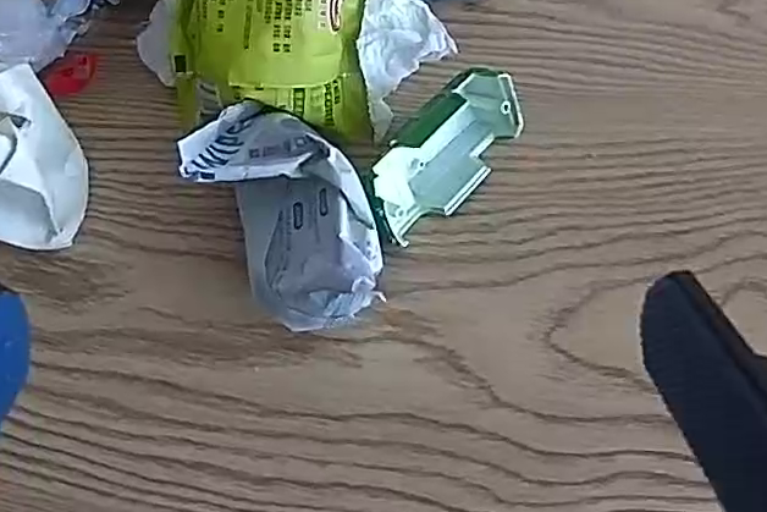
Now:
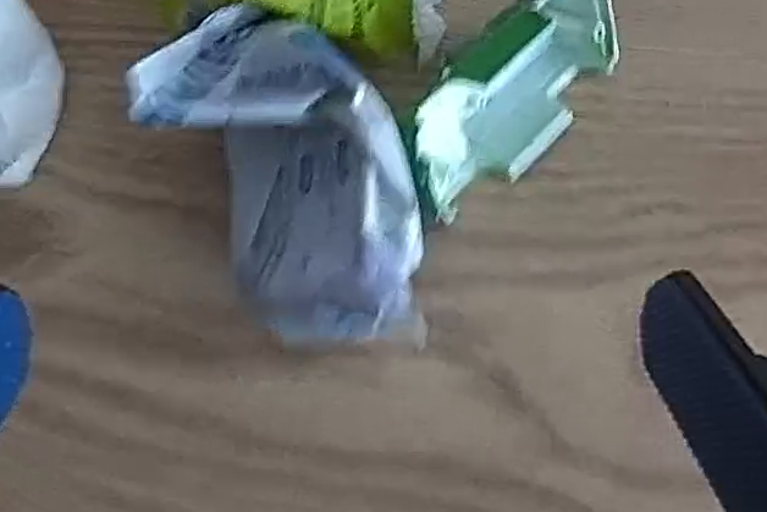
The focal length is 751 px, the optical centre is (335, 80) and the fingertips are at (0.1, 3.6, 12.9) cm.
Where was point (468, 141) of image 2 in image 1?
[413, 193]
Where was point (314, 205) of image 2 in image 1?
[305, 236]
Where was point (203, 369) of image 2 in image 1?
[228, 364]
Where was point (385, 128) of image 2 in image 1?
[351, 177]
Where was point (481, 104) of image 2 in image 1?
[421, 167]
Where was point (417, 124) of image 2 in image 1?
[373, 174]
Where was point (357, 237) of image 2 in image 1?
[337, 245]
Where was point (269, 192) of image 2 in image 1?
[273, 228]
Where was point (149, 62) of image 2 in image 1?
[186, 142]
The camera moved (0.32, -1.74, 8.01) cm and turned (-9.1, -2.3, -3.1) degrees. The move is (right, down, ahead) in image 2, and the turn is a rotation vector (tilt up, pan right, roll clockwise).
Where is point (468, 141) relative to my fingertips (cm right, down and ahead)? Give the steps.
In image 1: (413, 193)
Lens distortion: small
Corrected for the turn = (413, 193) rotated by (9.1, 2.3, 3.1) degrees = (440, 78)
Disparity in y = 78 - 141 = -63 px
Pixels from centre = 78 - 80 = -2 px
Depth = (focal length × move down - pixels from centre × move ahead) / disparity = (751 × (-1.74) - (-2) × 8.01) / (-63) = (-1306.74 - (-16.02)) / (-63) = -1290.72 / (-63) = 20.5 cm
Right of the camera = (x - centre x) × depth / focal length = (468 - 335) × 20.5 / 751 = 3.6 cm
Down from the camera = (y - centre y) × depth / focal length = (141 - 80) × 20.5 / 751 = 1.7 cm
From the fingertips = (right, down, depth) - fingertips = (3.6, 1.7, 20.5) - (0.1, 3.6, 12.9) = (3.5, -1.9, 7.6) cm
Is that point where the fingertips would close? no
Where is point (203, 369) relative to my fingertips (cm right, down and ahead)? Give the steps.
In image 1: (228, 364)
Lens distortion: large, but it mostly cancels out here
Corrected for the turn = (228, 364) rotated by (9.1, 2.3, 3.1) degrees = (251, 228)
Disparity in y = 228 - 369 = -141 px
Pixels from centre = 228 - 80 = 148 px
Depth = (focal length × move down - pixels from centre × move ahead) / disparity = (751 × (-1.74) - 148 × 8.01) / (-141) = (-1306.74 - 1185.48) / (-141) = -2492.22 / (-141) = 17.7 cm
Right of the camera ≈ -3.3 cm
Down from the camera ≈ 7.3 cm
From the fingertips = (right, down, depth) - fingertips = (-3.3, 7.3, 17.7) - (0.1, 3.6, 12.9) = (-3.4, 3.7, 4.8) cm
Is that point where the fingertips would close? no
